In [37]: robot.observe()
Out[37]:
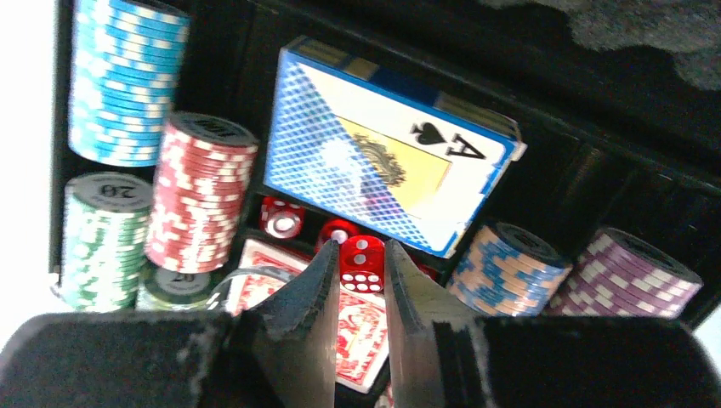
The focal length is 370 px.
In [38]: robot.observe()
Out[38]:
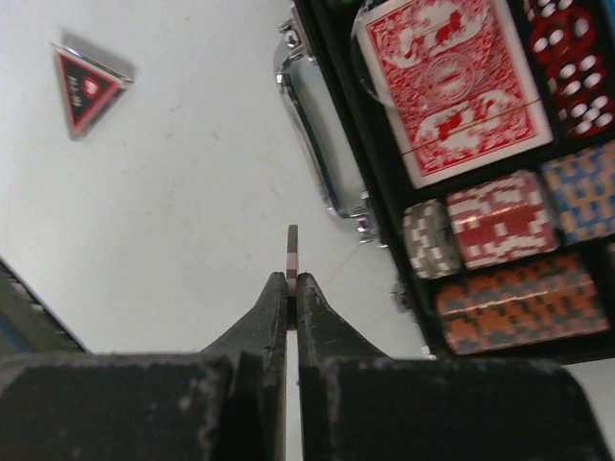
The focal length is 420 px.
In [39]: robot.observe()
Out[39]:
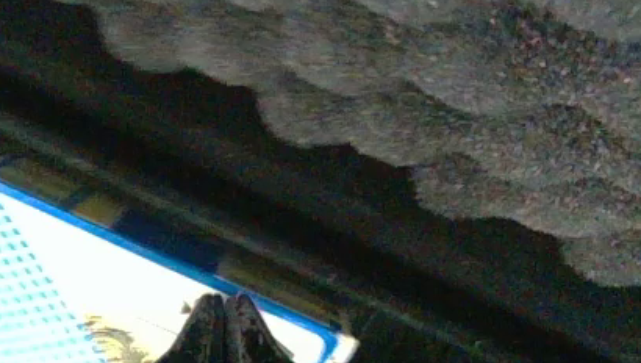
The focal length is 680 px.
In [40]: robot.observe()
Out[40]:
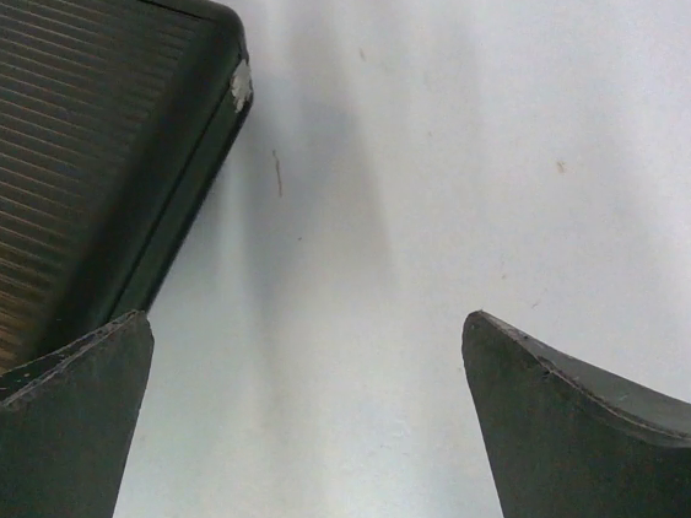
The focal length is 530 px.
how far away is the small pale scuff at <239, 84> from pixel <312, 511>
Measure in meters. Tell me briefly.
About 0.182 m.
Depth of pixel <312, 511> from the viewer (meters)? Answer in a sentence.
The camera is 0.208 m from pixel <312, 511>.
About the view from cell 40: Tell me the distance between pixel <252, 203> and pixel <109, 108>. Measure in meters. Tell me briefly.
Just about 0.080 m.
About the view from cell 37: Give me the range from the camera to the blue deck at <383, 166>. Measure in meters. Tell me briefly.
Depth: 0.146 m.
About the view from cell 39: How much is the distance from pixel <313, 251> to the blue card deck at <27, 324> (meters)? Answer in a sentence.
I'd say 0.067 m.
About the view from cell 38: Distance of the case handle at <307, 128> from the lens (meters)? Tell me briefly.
0.246 m, roughly.
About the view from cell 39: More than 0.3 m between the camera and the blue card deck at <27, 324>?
nope
